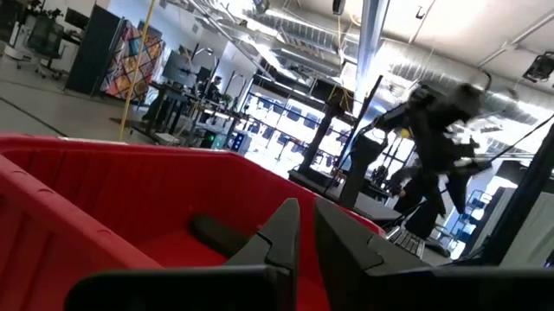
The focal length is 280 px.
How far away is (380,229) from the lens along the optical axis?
0.647 metres

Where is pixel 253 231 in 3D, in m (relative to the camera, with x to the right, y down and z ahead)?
(-0.067, 0.190, 0.725)

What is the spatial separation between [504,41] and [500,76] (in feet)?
2.319

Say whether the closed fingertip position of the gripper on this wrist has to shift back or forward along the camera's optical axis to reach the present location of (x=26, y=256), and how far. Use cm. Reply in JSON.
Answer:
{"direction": "forward", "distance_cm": 12.5}

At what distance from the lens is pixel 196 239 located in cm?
64.6

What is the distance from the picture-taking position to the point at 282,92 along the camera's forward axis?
5730 millimetres

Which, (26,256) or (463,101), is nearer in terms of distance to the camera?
(26,256)

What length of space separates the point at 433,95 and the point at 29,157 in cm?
65.6

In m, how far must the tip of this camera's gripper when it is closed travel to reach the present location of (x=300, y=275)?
0.648

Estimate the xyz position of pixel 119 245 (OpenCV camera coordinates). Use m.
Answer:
(-0.112, 0.061, 0.195)

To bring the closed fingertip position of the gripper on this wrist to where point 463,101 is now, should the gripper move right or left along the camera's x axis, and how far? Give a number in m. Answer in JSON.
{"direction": "right", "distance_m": 0.322}

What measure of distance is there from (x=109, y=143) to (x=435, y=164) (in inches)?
21.98

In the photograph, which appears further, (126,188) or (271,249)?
(126,188)

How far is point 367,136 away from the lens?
79.8cm

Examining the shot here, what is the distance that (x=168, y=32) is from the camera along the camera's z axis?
5.786 m

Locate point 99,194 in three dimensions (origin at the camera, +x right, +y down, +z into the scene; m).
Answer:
(-0.255, 0.052, 0.396)

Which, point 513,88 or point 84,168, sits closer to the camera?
point 84,168

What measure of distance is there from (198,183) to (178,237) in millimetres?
127

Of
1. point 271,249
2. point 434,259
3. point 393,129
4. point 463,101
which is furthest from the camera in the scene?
point 434,259

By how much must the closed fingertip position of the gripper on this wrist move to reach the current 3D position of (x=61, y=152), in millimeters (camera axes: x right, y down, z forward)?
(-264, -26, 215)

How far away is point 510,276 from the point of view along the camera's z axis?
0.117ft

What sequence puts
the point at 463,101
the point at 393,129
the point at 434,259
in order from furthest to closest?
the point at 434,259
the point at 393,129
the point at 463,101

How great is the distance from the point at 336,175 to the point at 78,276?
122.6 centimetres

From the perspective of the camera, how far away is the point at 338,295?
3.03 inches

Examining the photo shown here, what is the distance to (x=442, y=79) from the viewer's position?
3977 mm

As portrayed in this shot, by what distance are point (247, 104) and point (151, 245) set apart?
5401 mm

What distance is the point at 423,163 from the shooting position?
1.809ft
